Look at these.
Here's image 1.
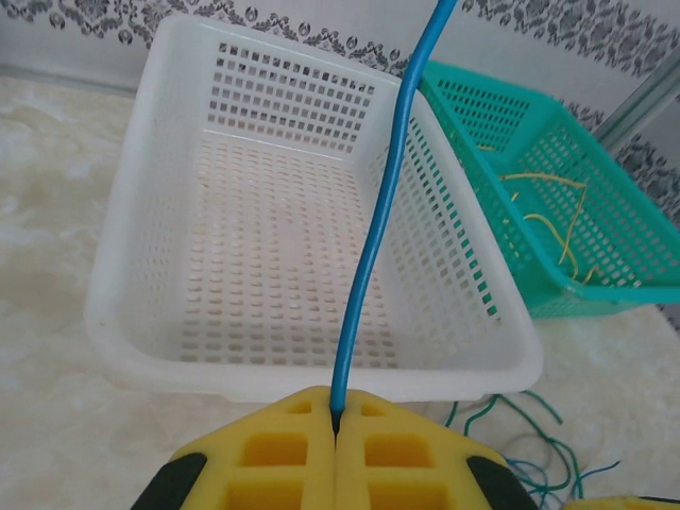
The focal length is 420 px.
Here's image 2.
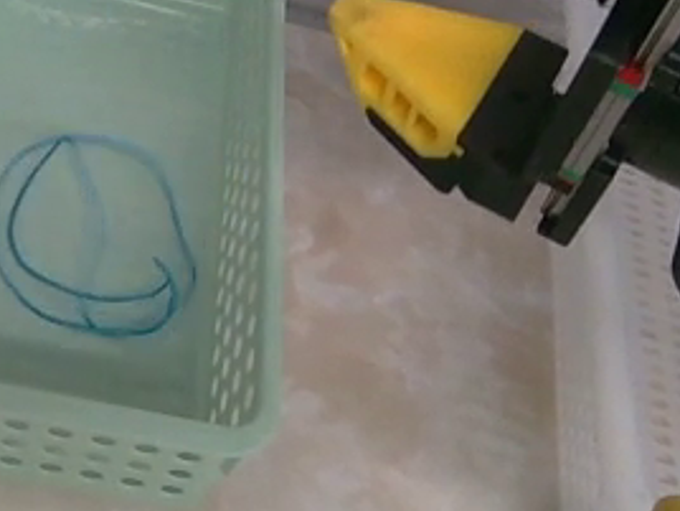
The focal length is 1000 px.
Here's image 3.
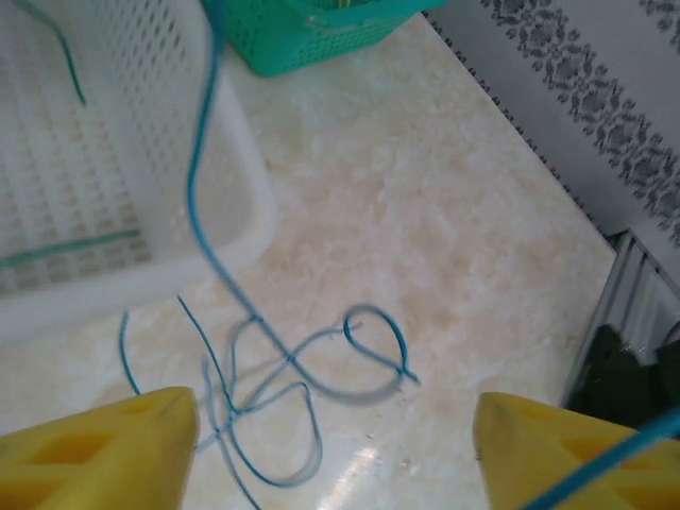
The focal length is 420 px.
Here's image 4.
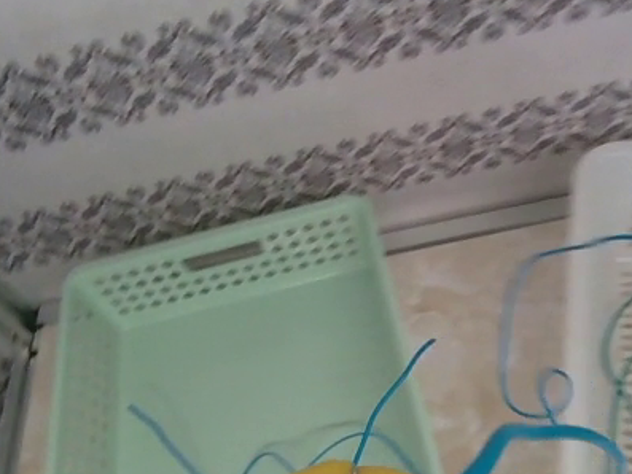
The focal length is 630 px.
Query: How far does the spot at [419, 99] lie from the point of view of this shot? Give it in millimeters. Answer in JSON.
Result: {"value_mm": 480}
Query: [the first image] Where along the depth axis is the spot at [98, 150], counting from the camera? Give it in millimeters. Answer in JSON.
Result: {"value_mm": 375}
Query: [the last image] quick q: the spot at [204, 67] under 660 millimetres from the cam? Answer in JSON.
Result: {"value": true}
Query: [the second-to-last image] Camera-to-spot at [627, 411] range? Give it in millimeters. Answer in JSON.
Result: {"value_mm": 397}
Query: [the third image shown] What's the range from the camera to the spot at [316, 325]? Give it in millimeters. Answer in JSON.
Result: {"value_mm": 322}
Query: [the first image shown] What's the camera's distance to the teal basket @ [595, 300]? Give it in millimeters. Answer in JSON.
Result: {"value_mm": 329}
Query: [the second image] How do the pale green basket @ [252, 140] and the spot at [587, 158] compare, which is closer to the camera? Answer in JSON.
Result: {"value": "spot at [587, 158]"}
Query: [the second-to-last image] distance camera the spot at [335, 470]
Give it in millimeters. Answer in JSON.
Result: {"value_mm": 288}
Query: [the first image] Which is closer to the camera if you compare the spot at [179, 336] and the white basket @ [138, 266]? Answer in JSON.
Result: {"value": "white basket @ [138, 266]"}
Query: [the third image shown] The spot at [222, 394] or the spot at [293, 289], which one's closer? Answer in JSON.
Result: {"value": "spot at [222, 394]"}
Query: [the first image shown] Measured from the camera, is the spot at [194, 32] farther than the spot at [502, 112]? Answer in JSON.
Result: {"value": false}
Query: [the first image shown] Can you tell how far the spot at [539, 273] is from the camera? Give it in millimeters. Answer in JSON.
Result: {"value_mm": 346}
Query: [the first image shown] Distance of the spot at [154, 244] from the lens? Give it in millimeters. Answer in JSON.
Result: {"value_mm": 270}
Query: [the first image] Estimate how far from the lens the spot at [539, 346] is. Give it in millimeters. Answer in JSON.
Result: {"value_mm": 268}
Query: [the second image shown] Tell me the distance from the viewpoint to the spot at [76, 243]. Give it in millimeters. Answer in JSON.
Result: {"value_mm": 441}
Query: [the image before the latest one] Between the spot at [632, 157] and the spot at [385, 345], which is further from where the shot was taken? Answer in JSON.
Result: {"value": "spot at [632, 157]"}
